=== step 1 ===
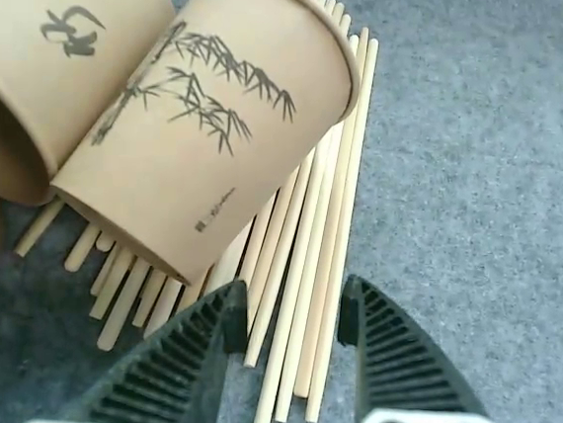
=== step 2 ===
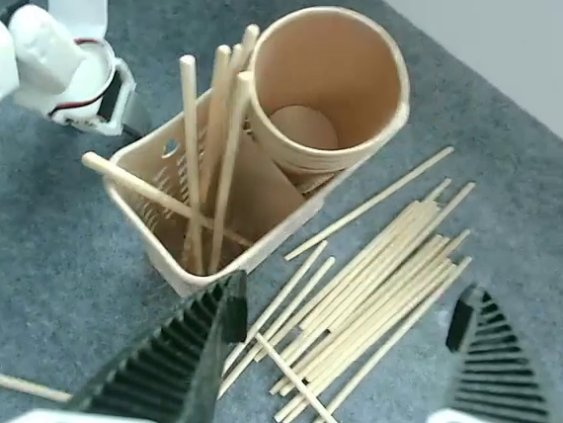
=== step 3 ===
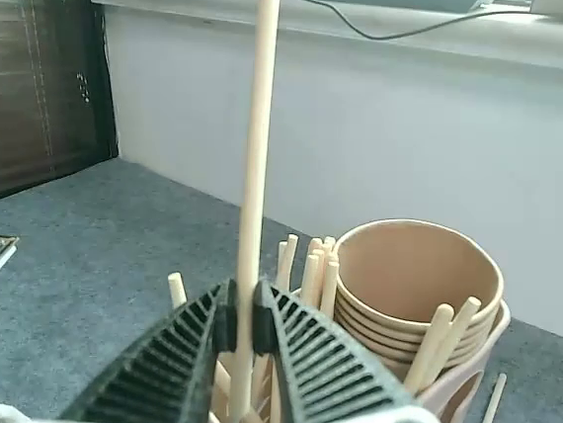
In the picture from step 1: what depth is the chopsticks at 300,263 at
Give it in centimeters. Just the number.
17.4
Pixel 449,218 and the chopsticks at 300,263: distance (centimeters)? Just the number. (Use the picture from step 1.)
7.4
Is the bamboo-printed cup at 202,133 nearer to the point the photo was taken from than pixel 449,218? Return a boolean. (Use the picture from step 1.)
True
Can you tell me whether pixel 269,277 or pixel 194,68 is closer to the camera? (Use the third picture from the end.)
pixel 194,68
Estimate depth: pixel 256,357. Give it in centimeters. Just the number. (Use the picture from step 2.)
34.0
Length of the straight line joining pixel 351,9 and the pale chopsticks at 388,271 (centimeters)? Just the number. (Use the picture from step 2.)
28.4
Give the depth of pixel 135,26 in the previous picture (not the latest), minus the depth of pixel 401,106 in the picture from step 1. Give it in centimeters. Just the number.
19.7
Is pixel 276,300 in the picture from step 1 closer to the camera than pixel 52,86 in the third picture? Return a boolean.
True
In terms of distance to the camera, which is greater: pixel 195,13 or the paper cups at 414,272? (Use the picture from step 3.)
pixel 195,13
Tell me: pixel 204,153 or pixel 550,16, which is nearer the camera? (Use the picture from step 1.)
pixel 204,153
